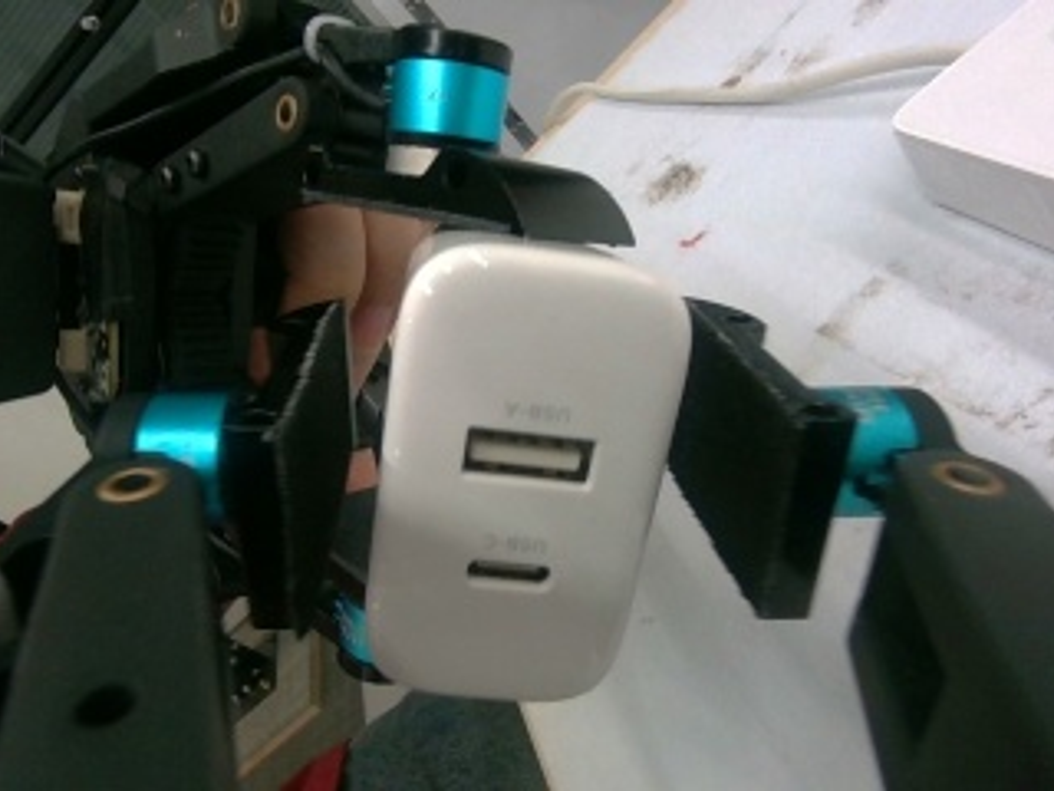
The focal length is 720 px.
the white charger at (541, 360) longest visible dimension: 6.1 centimetres
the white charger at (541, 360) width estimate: 3.5 centimetres
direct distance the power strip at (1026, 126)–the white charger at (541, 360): 16.9 centimetres
